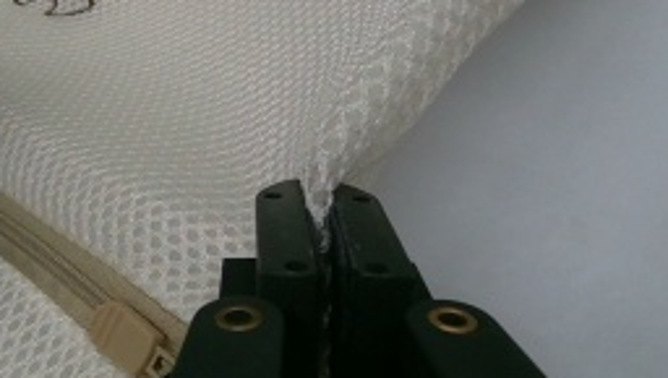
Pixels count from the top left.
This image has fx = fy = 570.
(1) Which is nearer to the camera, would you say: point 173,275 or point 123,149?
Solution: Point 173,275.
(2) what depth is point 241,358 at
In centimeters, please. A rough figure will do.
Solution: Around 6 centimetres.
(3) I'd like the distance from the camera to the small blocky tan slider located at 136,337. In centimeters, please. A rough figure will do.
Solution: Around 10 centimetres.
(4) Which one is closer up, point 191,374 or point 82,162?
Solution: Point 191,374.
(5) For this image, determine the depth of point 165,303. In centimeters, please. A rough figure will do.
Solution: Around 11 centimetres.
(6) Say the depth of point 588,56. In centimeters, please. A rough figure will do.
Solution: Around 19 centimetres.
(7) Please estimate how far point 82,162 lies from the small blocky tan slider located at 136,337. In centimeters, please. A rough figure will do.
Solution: Around 6 centimetres.
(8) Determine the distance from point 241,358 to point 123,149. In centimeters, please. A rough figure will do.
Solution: Around 11 centimetres.
